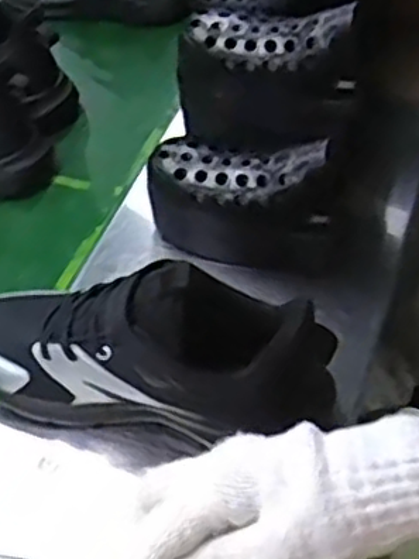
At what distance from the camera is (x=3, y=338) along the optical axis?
539mm

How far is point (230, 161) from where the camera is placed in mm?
595

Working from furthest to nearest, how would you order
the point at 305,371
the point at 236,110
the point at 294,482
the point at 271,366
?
1. the point at 236,110
2. the point at 305,371
3. the point at 271,366
4. the point at 294,482

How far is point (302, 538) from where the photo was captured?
13.47 inches

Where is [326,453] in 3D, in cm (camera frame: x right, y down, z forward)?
(5.1, 7.5, 35.9)

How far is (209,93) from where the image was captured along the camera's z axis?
647mm

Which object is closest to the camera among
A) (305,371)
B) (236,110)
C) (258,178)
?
(305,371)

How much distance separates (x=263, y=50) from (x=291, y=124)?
61mm

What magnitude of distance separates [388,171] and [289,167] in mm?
142

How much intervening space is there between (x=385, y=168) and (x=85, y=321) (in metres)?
0.304

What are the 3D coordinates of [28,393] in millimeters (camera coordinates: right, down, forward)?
(-120, 75, 541)

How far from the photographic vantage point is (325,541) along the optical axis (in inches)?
13.52

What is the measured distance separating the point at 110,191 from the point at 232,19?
0.208 metres

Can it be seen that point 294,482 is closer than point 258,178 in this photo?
Yes

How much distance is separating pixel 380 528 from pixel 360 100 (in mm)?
370

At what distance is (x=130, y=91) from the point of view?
2.975 ft

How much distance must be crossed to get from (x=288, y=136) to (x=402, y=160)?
4.79 inches

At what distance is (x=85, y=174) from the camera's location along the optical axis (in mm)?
780

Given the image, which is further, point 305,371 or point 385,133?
point 385,133

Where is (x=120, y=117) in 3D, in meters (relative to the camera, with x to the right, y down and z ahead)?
(-0.094, -0.171, 0.859)

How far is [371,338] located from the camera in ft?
2.019

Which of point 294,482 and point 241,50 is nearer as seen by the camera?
point 294,482

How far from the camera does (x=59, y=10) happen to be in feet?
3.130
